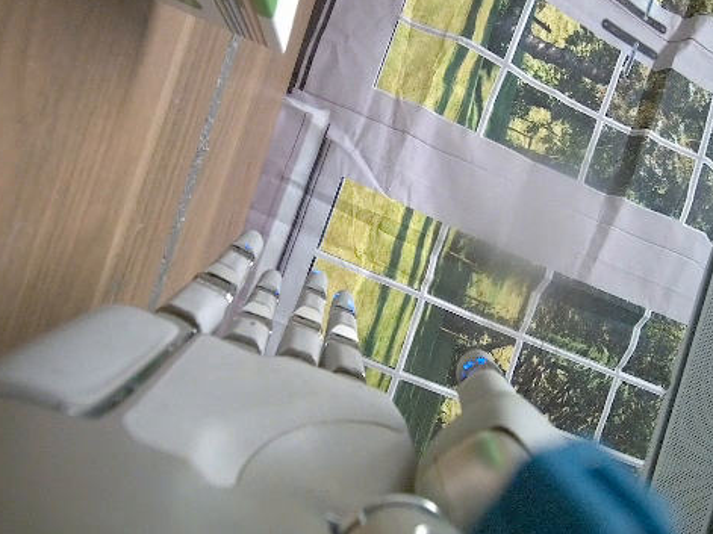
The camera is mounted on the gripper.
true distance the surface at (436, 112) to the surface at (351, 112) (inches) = 5.6
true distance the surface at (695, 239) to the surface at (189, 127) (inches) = 32.3
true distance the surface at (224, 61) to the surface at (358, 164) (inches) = 11.8
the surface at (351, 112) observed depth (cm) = 57.2
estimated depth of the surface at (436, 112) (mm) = 579
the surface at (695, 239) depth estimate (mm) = 623
